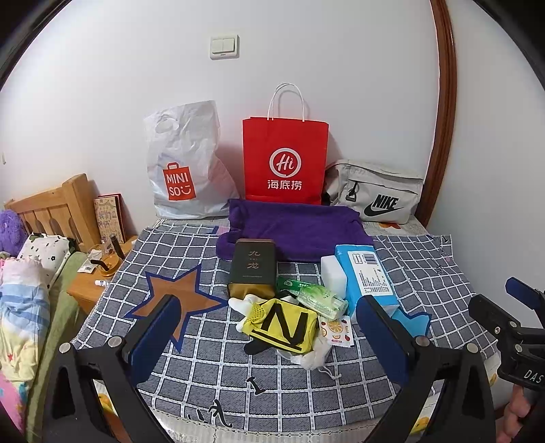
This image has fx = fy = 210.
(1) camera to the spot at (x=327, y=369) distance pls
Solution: approximately 25.3 centimetres
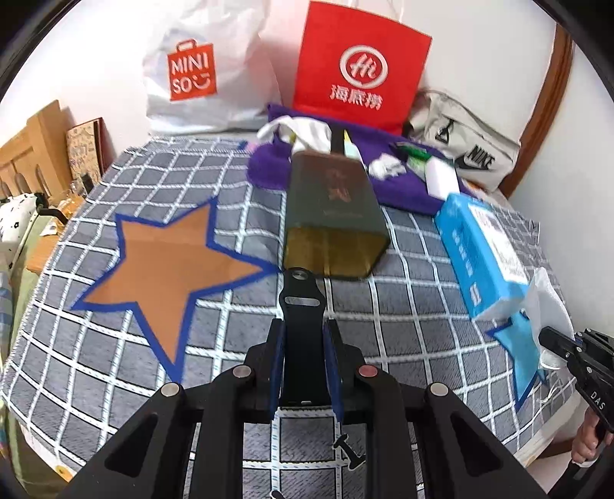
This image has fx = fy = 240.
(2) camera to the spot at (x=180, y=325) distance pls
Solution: approximately 16.0 centimetres
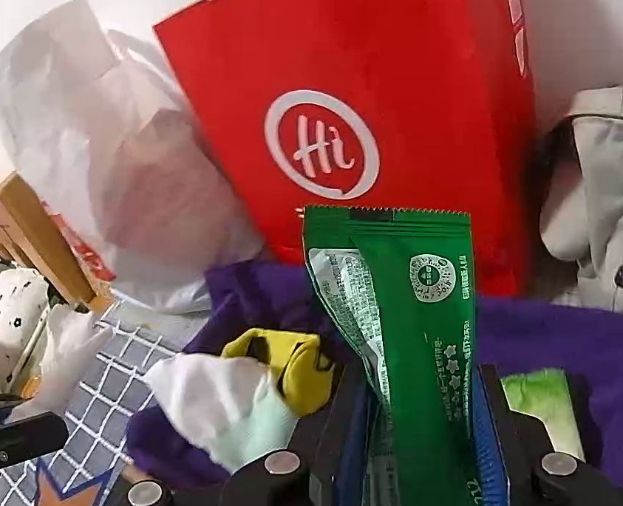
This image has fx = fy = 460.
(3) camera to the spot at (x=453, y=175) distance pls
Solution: approximately 25.6 centimetres
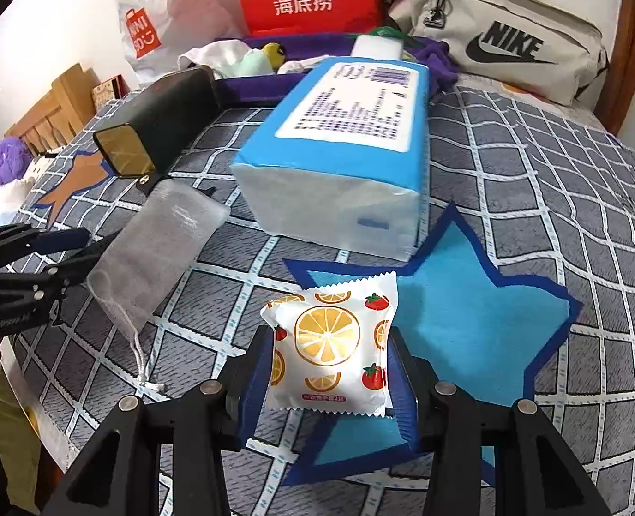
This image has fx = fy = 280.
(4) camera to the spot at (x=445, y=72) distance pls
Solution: approximately 21.8 centimetres
